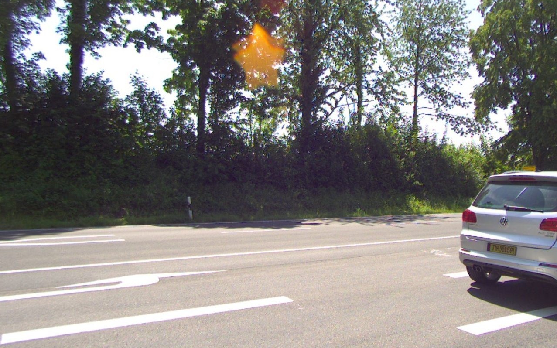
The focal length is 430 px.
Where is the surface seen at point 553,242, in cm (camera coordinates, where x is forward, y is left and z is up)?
(457, -298, -71)

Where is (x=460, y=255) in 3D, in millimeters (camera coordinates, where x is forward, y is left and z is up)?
(4986, -2141, -921)

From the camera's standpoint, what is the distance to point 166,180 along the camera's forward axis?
19.6m

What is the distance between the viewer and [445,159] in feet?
103

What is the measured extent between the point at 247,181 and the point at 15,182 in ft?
32.1

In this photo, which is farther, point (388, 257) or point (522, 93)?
point (522, 93)

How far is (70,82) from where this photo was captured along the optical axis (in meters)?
19.0

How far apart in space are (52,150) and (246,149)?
9.06 meters

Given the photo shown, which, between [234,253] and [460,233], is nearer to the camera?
[460,233]

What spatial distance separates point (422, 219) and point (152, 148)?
1706cm

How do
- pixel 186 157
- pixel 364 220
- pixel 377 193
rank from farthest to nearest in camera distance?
pixel 377 193, pixel 186 157, pixel 364 220

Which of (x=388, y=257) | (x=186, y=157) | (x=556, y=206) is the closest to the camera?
(x=556, y=206)

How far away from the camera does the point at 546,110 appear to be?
95.1 ft

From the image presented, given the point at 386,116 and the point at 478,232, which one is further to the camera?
the point at 386,116

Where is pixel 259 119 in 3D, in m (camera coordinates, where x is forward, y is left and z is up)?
(25.99, 1.11, 3.15)

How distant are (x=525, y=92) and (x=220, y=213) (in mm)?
27465

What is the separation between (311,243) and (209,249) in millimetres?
2380

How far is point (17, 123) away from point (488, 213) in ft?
56.1

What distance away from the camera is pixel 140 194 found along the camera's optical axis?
18261mm

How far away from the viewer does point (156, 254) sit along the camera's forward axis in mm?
8021

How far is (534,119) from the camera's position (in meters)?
31.2

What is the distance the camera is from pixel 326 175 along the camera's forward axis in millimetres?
24542

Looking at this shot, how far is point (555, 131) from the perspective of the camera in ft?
103
